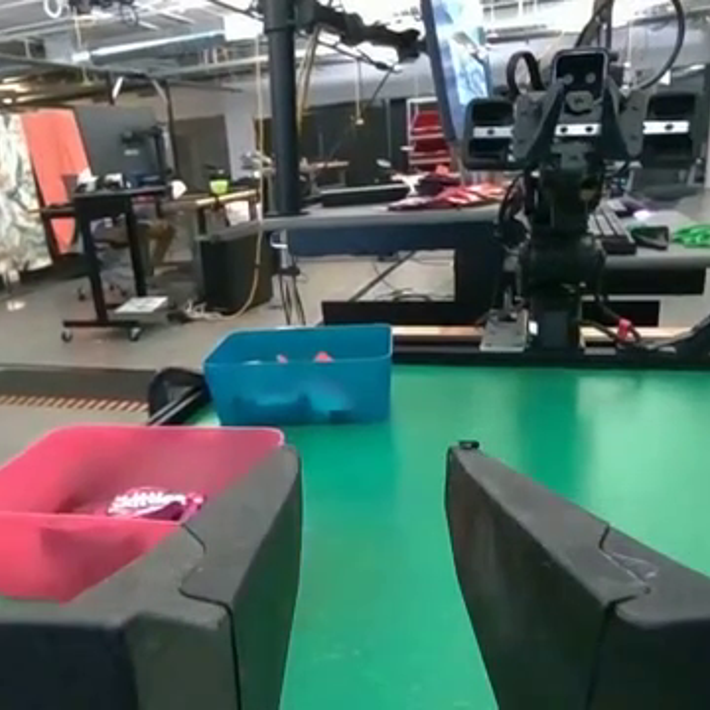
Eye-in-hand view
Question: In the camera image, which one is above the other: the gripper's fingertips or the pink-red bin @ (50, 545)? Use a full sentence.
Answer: In the camera image, the gripper's fingertips are above the pink-red bin @ (50, 545).

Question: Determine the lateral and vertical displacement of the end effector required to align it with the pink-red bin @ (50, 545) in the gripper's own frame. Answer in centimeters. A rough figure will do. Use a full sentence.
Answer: The alignment correction needed for the pink-red bin @ (50, 545) in the gripper frame is 16cm to the left and 17cm down.

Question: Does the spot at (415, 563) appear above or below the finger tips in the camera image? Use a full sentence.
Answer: The spot at (415, 563) appears below the finger tips in the camera image.

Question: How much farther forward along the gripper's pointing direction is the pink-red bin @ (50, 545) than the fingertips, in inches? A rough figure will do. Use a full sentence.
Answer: Ignoring sideways offset, the pink-red bin @ (50, 545) is ahead of the fingertips along the gripper's axis by 8in.

